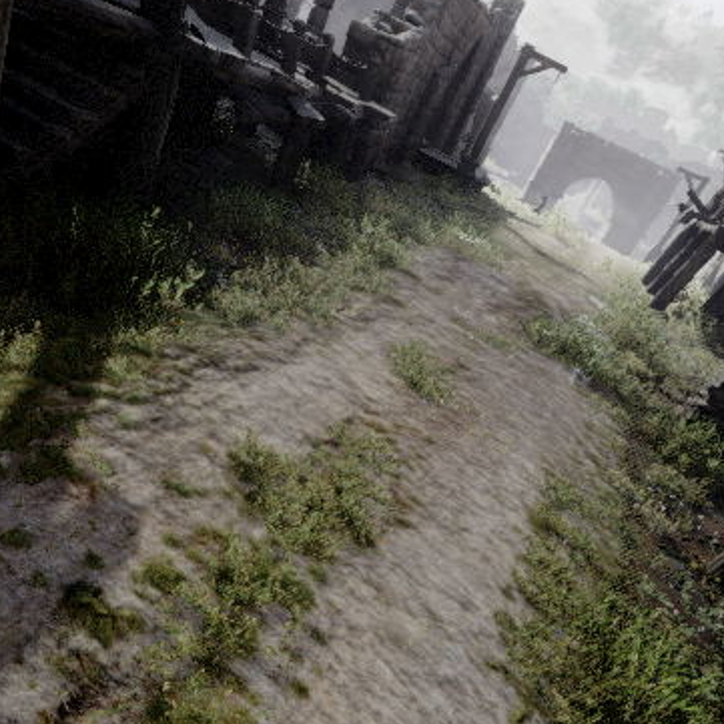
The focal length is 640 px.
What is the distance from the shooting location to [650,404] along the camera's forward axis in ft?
34.4

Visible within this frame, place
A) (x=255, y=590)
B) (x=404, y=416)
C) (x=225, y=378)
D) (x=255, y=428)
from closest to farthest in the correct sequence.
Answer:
(x=255, y=590)
(x=255, y=428)
(x=225, y=378)
(x=404, y=416)

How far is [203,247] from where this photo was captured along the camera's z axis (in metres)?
8.08

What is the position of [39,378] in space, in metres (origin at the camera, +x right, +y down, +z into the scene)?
(-2.28, 0.12, 4.35)

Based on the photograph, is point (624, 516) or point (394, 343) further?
point (394, 343)

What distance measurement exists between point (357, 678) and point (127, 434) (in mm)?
2128

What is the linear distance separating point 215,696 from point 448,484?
288 cm

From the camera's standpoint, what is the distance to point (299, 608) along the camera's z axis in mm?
3560

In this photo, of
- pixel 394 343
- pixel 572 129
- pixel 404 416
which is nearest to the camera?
pixel 404 416

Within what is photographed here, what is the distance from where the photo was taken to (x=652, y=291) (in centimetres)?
2093

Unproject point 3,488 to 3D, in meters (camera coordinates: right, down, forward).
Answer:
(-1.96, 0.69, 3.32)

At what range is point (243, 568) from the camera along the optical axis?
3.56 meters

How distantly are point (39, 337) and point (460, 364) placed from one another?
491cm

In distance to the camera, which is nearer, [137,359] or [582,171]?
[137,359]

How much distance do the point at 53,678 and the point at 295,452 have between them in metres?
2.48

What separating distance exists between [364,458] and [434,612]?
153 centimetres

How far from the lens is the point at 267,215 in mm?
9077

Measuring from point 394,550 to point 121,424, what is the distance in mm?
2042

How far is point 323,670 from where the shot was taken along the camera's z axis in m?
3.26

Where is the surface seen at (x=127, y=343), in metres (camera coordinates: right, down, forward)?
(-1.97, -0.14, 5.22)

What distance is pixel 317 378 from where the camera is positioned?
19.8 ft

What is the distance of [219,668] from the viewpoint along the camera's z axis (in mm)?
3026

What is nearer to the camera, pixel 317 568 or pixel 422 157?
pixel 317 568
